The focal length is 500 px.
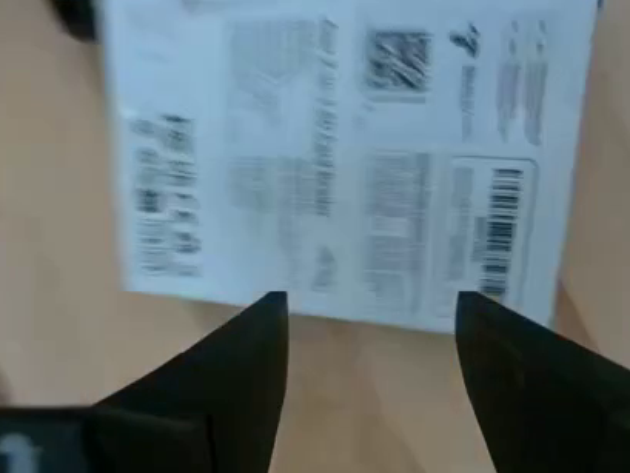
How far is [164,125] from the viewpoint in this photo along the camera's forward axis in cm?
12.1

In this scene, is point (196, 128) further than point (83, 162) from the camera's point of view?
No

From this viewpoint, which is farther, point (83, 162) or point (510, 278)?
point (83, 162)

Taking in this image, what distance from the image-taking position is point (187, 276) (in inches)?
5.31

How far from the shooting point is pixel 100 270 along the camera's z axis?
17.1 centimetres

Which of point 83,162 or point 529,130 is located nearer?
point 529,130

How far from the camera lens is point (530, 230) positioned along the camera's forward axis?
0.375ft

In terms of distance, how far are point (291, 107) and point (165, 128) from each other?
0.032 m

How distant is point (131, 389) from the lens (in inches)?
2.60

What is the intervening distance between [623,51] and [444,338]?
87 mm

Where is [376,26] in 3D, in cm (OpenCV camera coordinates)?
(1.3, -4.5, 10.7)

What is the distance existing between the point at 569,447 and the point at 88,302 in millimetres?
156

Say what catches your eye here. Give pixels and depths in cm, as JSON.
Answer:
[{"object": "flat white printed card", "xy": [350, 154], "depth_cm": 11.8}]

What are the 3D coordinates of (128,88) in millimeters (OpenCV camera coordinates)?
(-44, -35, 119)

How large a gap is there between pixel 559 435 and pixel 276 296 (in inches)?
2.23

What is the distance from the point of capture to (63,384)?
0.598 feet

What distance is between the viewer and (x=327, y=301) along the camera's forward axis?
0.429 ft

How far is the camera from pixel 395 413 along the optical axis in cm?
14.8
